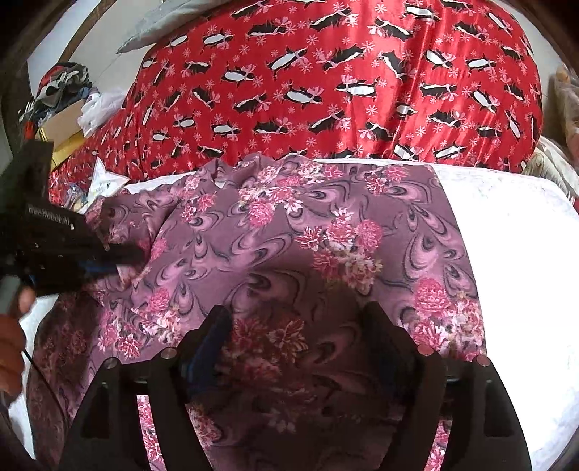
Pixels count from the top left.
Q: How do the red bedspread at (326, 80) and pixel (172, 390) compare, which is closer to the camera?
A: pixel (172, 390)
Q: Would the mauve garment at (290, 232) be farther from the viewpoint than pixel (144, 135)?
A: no
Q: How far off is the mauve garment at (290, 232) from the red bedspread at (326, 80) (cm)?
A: about 24.5 centimeters
